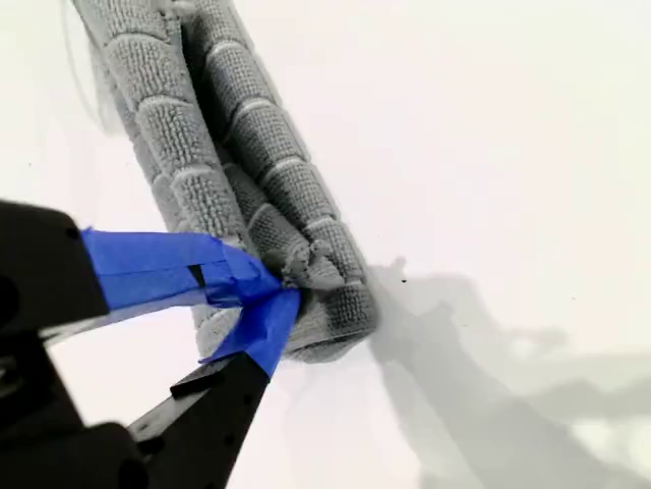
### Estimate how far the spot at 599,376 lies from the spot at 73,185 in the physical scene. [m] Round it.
roughly 0.28 m

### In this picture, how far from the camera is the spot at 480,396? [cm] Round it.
15 cm.

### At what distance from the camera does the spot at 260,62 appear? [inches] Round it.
That's 7 in.

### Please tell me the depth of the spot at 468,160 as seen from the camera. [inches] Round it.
I'd estimate 5 in.

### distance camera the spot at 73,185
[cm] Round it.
It's about 27 cm away.

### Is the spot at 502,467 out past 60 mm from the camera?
Yes.

